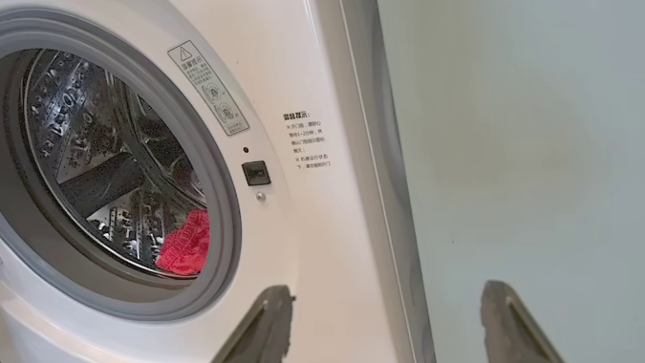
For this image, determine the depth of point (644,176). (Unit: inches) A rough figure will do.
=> I'd say 12 inches.
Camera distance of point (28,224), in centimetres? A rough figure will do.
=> About 58 centimetres from the camera.
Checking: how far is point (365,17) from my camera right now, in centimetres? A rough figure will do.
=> 34 centimetres.
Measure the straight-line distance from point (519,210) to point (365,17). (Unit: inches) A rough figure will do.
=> Somewhere around 7 inches.
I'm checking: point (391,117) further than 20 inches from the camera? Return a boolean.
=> False
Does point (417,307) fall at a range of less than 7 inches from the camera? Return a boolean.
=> False
